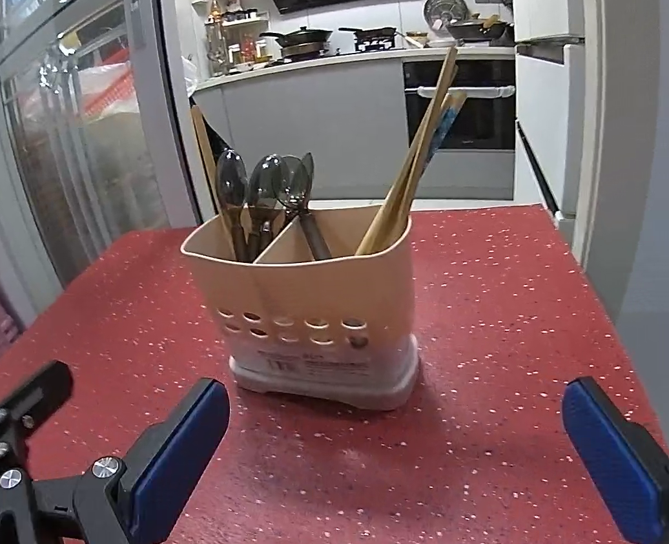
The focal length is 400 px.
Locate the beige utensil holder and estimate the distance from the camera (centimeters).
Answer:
(302, 306), 24.6 centimeters

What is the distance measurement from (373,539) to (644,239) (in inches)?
17.57

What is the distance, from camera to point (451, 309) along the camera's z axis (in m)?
0.370

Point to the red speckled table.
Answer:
[470,474]

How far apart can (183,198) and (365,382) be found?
0.529 metres

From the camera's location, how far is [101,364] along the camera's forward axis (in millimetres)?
380

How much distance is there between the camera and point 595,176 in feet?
1.223

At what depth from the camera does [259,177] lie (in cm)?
30.4

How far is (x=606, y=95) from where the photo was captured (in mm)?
316

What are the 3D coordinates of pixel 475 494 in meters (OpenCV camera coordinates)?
(0.082, 0.139, 0.207)

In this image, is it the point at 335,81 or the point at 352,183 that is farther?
the point at 352,183

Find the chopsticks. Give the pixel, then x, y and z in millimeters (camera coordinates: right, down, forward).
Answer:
[412, 157], at (49, -74, 247)

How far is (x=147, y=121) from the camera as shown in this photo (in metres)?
0.601

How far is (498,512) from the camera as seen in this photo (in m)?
0.192

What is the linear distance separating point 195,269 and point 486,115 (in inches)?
69.95

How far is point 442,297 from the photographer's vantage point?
389mm

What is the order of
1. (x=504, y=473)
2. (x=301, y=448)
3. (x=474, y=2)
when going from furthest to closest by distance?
(x=474, y=2)
(x=301, y=448)
(x=504, y=473)

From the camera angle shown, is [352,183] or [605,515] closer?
[605,515]

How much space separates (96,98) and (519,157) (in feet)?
4.048

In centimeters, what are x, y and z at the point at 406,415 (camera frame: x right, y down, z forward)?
(5.0, 10.5, 27.4)
